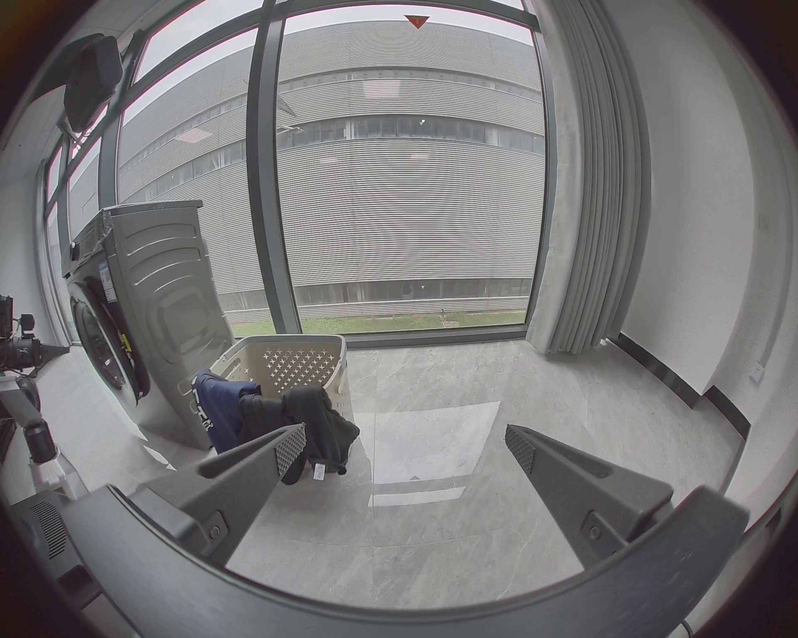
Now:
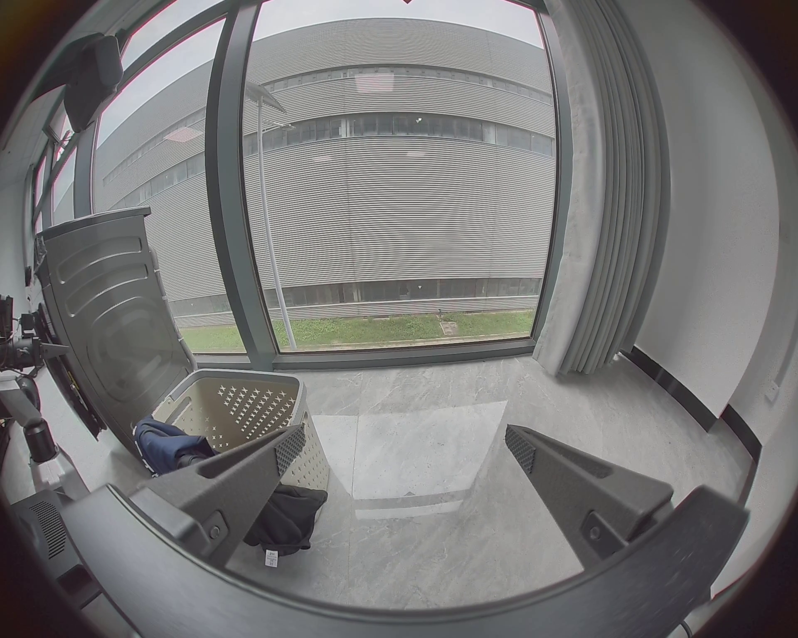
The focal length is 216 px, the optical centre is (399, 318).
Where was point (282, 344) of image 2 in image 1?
[305, 327]
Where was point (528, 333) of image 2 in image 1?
[522, 320]
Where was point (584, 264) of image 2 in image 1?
[566, 257]
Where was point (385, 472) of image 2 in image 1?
[402, 424]
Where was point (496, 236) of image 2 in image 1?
[492, 235]
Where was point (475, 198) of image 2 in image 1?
[474, 202]
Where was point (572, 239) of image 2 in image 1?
[556, 235]
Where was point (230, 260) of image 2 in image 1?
[268, 250]
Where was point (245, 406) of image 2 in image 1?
[286, 367]
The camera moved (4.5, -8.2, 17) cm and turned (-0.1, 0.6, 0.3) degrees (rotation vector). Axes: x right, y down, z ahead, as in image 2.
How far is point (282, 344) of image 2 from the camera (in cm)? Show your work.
Same point in image 1: (305, 327)
Lens distortion: too large to triangulate
Estimated depth: about 105.3 cm
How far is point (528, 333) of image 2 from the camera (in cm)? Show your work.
Same point in image 1: (522, 320)
Lens distortion: too large to triangulate
Estimated depth: about 115.9 cm
